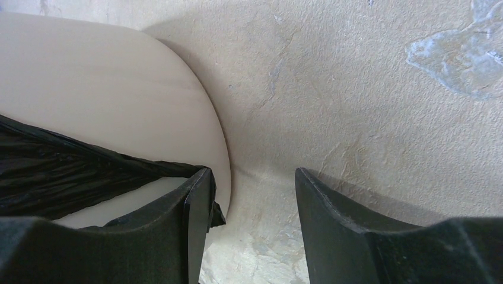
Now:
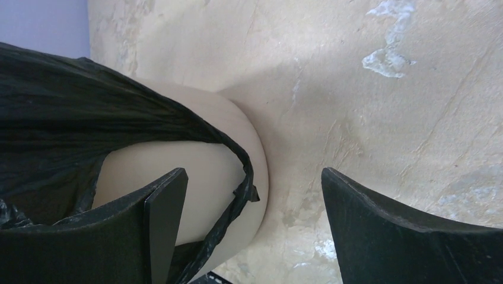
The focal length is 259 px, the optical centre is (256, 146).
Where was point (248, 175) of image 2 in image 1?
moved
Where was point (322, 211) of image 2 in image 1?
[304, 254]
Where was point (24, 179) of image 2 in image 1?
moved
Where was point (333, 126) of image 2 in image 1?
[333, 150]
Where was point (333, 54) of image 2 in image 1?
[348, 21]
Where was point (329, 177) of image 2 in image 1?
on the gripper
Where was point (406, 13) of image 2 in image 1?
out of view
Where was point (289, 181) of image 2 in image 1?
[261, 204]
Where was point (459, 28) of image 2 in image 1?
out of view
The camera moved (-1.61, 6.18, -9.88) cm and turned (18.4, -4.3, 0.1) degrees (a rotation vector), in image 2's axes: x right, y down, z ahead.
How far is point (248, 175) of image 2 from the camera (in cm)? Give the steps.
Match in image 1: it moved, so can't triangulate
Depth by eye ≈ 21.7 cm
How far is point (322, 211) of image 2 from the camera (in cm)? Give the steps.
Match in image 1: (304, 254)
Lens distortion: small
Corrected for the turn = (304, 254) rotated by (-18.4, 4.3, -0.1) degrees = (338, 375)
Shift in y = 375 - 211 = 164 px
Pixels from centre = 375 - 146 = 229 px
Depth = (focal length * move down - pixels from centre * move ahead) / shift = (259 * 6.18 - 229 * (-9.88)) / 164 = (1600.62 - (-2262.52)) / 164 = 3863.14 / 164 = 23.6 cm
